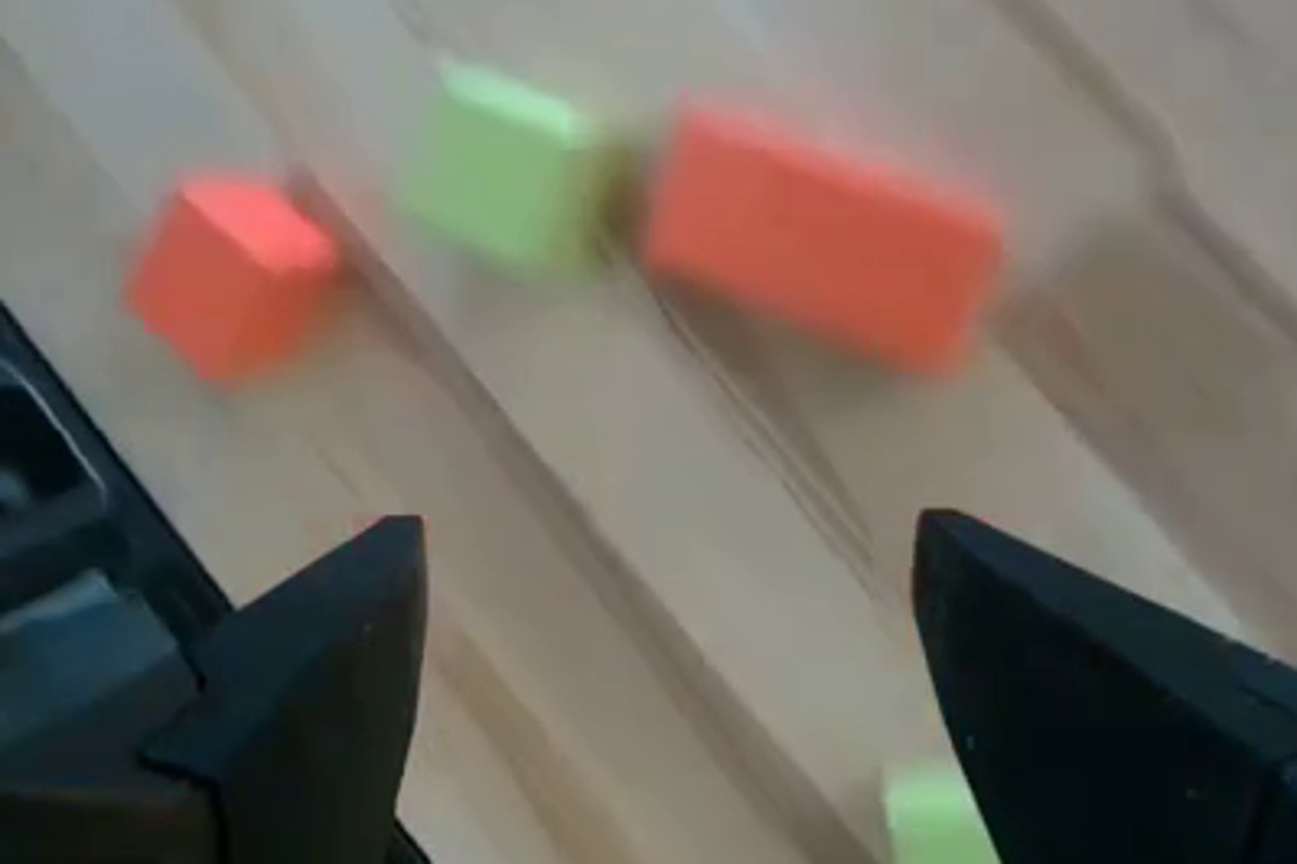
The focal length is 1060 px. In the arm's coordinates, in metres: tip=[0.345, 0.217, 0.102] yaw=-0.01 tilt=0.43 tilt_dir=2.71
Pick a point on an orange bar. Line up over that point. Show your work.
Orange bar: at (822, 236)
Going straight down, the gripper lands at: (851, 375)
Error right in the image: about -0.004 m
Error up in the image: about 0.027 m
Image right, in the arm's axes = (cos(yaw), sin(yaw)) = (cos(-0.01), sin(-0.01)) = (1.000, -0.010)
Image up, in the arm's axes = (-sin(yaw), cos(yaw)) = (0.010, 1.000)
Move = error right * image right + error up * image up = -0.004 * (1.000, -0.010) + 0.027 * (0.010, 1.000) = (-0.004, 0.027) m
New position = tip + move = (0.345, 0.217) + (-0.004, 0.027) = (0.341, 0.244) m
Distance to move = sqrt((-0.004)^2 + 0.027^2) = 0.027 m
Lined up before moving (within 0.02 m)? 0.027 >= 0.02, so no
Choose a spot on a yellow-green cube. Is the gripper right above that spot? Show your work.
Yellow-green cube: at (506, 167)
Going straight down, the gripper lands at: (851, 375)
Error right in the image: about -0.058 m
Error up in the image: about 0.039 m
Image right, in the arm's axes = (cos(yaw), sin(yaw)) = (cos(-0.01), sin(-0.01)) = (1.000, -0.010)
Image up, in the arm's axes = (-sin(yaw), cos(yaw)) = (0.010, 1.000)
Move = error right * image right + error up * image up = -0.058 * (1.000, -0.010) + 0.039 * (0.010, 1.000) = (-0.058, 0.040) m
New position = tip + move = (0.345, 0.217) + (-0.058, 0.040) = (0.287, 0.257) m
Distance to move = sqrt((-0.058)^2 + 0.040^2) = 0.070 m
Lined up (within 0.02 m)? 0.070 >= 0.02, so no
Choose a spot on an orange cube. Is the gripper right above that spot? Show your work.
Orange cube: at (229, 275)
Going straight down, the gripper lands at: (851, 375)
Error right in the image: about -0.120 m
Error up in the image: about 0.018 m
Image right, in the arm's axes = (cos(yaw), sin(yaw)) = (cos(-0.01), sin(-0.01)) = (1.000, -0.010)
Image up, in the arm's axes = (-sin(yaw), cos(yaw)) = (0.010, 1.000)
Move = error right * image right + error up * image up = -0.120 * (1.000, -0.010) + 0.018 * (0.010, 1.000) = (-0.120, 0.019) m
New position = tip + move = (0.345, 0.217) + (-0.120, 0.019) = (0.225, 0.236) m
Distance to move = sqrt((-0.120)^2 + 0.019^2) = 0.121 m
Lined up (within 0.02 m)? 0.121 >= 0.02, so no
